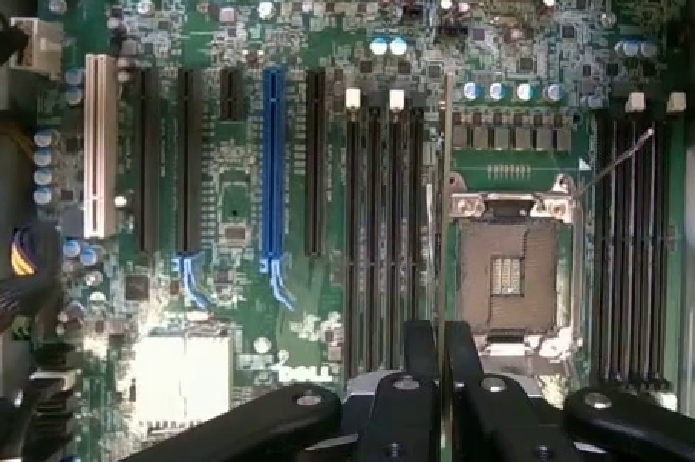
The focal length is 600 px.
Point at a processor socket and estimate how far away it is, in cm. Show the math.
Location: (510, 276)
Edges: (456, 273), (576, 273)
Apparent size = 576 - 456 = 120 px
Actual size: about 6.1 cm
Distance from the camera = focal length * actual size / apparent size = 600 * 6.1 / 120 = 30.5 cm
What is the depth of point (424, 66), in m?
0.299
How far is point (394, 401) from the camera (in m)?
0.102
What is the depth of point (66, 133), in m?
0.291
